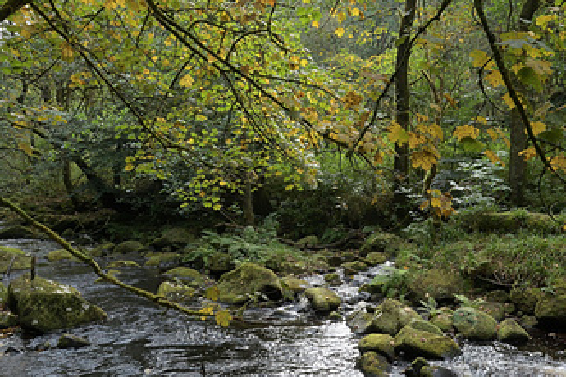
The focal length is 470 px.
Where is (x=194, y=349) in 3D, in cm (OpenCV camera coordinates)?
(-141, 265, 755)

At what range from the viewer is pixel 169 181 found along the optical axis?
15.7 m

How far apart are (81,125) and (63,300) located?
352 inches

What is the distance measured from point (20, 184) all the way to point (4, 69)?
24.7 m

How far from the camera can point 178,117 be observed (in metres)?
4.03

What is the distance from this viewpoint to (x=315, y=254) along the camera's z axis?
44.8ft

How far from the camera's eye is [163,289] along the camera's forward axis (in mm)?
9125

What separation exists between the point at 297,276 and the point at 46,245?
9219 mm

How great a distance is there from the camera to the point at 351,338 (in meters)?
7.95

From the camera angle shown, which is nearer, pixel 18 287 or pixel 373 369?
pixel 373 369

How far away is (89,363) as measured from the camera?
7011mm

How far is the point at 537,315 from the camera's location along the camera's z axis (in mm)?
7911

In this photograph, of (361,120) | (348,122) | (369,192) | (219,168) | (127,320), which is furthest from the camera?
(369,192)

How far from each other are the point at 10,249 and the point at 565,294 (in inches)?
517

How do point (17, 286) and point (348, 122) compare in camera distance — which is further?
point (17, 286)

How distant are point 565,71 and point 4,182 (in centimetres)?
2538

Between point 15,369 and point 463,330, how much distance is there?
6962 millimetres

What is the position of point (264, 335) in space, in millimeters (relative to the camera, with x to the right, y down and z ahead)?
(-297, 2653, 8243)

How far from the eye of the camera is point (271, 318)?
29.9 ft

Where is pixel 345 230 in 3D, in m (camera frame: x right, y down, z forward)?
(2.16, 1.45, 15.57)

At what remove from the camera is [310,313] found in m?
9.39

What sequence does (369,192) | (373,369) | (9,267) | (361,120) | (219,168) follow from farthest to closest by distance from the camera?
(369,192)
(9,267)
(373,369)
(219,168)
(361,120)
